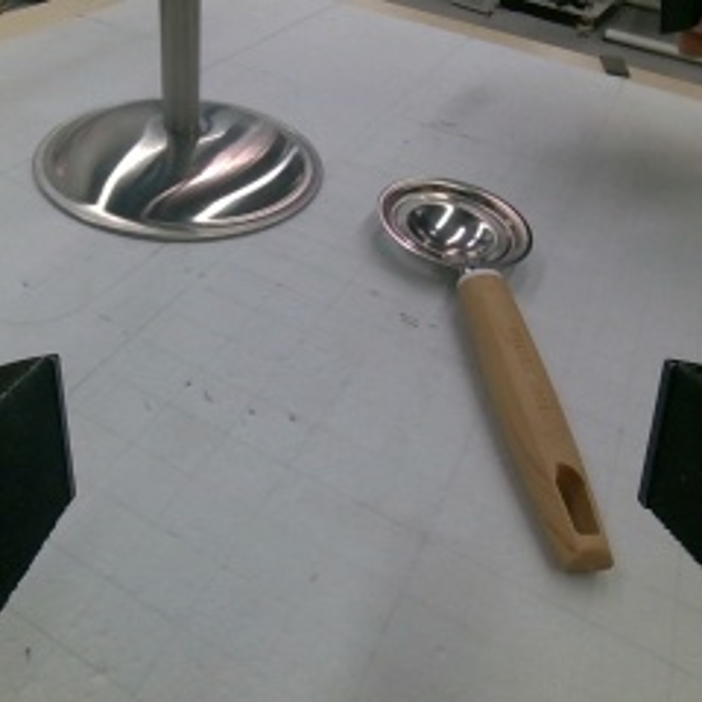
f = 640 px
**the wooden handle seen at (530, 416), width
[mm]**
19 millimetres.

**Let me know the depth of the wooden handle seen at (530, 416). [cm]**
21.0 centimetres.

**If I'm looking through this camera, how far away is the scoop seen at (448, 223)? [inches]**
12.1 inches.

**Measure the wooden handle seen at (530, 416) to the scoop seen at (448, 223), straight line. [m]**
0.129 metres.

